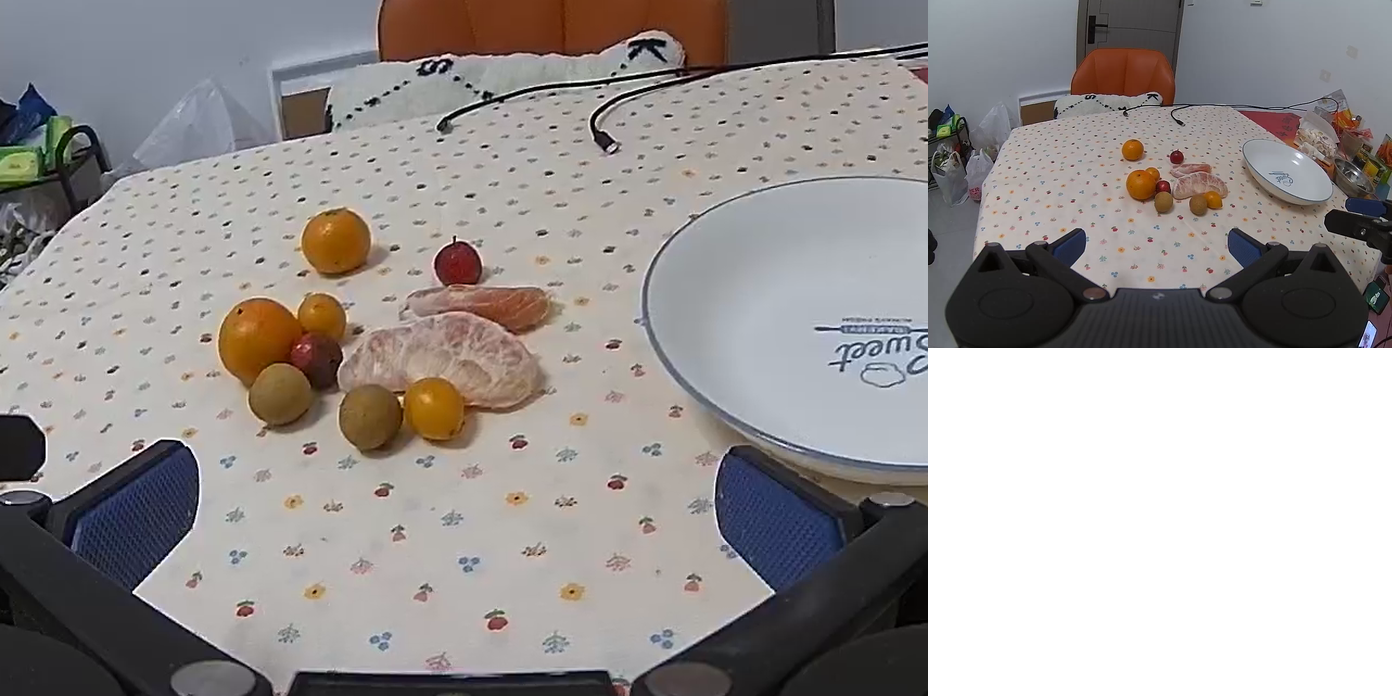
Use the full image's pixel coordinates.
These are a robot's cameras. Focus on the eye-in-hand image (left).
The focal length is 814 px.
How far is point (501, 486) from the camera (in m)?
0.298
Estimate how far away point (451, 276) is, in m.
0.429
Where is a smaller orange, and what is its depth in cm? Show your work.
Pixel: (335, 241)
Edge pixels: (303, 254), (371, 232)
Span in pixels = sqrt((371 - 303)**2 + (254 - 232)**2) = 71 px
Real span ~ 4.1 cm
Depth = focal length * real span / span in pixels = 814 * 4.1 / 71 = 47.0 cm
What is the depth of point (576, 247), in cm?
44.4
